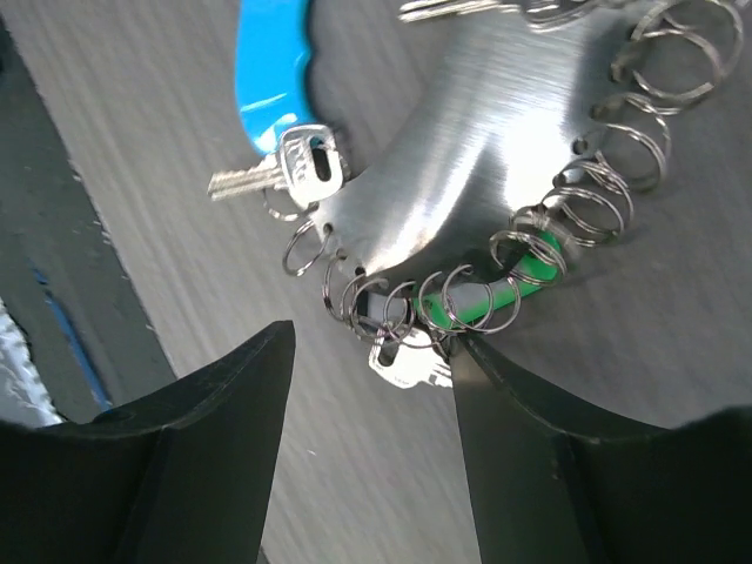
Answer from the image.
Q: After trading the spots of the green tag located at (531,264) and the light blue crescent, which way would the light blue crescent have moved in the picture, left or right?
a) left b) right
A: b) right
Q: Suppose the green tag located at (531,264) leans over sideways onto the light blue crescent. Which side of the green tag located at (531,264) should be propped, right or left, camera's view?
a) left b) right
A: a) left
Q: Going from the bottom of the image toward the top, which do you get to later: the light blue crescent or the green tag located at (531,264)?
a) the light blue crescent b) the green tag
A: a) the light blue crescent
